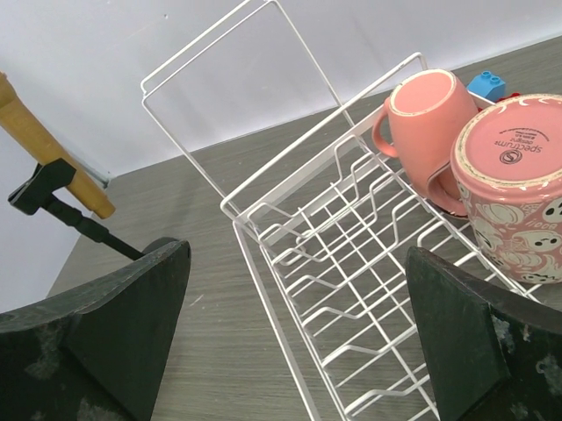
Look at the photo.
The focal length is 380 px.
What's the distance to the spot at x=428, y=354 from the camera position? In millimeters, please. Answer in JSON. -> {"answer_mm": 121}
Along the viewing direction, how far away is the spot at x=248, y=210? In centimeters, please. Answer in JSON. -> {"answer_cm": 41.1}
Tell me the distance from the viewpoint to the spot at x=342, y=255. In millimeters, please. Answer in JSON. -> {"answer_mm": 429}
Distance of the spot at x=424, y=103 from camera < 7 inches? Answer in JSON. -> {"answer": false}
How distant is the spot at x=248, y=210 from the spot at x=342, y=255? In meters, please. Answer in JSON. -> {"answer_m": 0.117}
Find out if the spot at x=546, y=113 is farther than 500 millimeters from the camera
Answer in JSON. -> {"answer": false}
